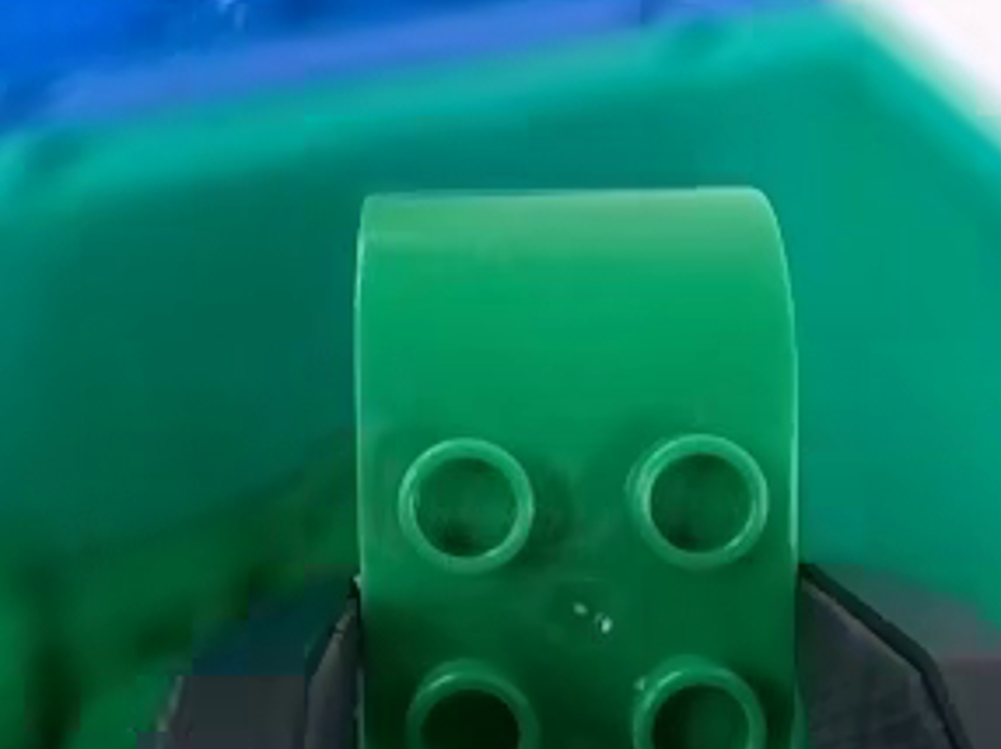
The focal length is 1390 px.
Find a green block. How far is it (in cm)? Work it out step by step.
Location: (568, 561)
Edges: (362, 572), (796, 565)
Apparent size = √((796 - 362)² + (572 - 565)²) = 434 px
Actual size ≈ 2.9 cm
Distance from the camera = focal length · actual size / apparent size = 1390 · 2.9 / 434 = 9.3 cm
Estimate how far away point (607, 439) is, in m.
0.09
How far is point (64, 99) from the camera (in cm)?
15.1
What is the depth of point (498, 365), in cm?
9.5
